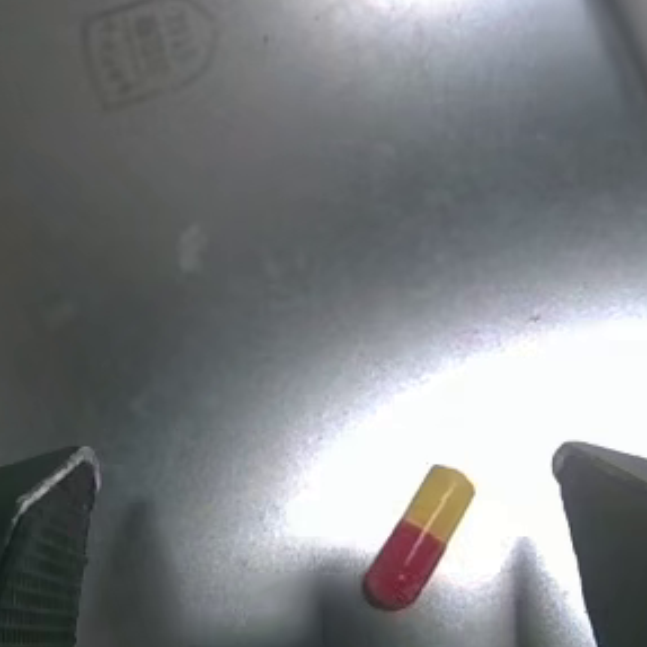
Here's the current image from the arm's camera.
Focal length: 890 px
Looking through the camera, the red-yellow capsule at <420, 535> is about 118 millimetres away.
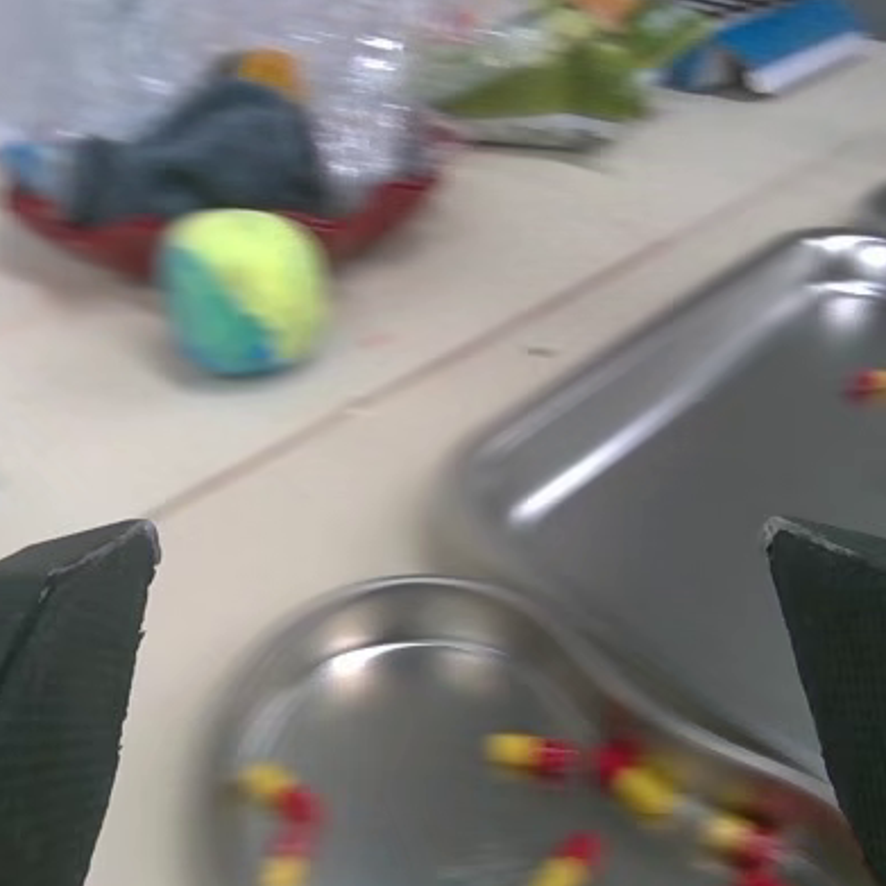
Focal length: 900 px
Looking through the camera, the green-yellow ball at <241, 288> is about 345 millimetres away.
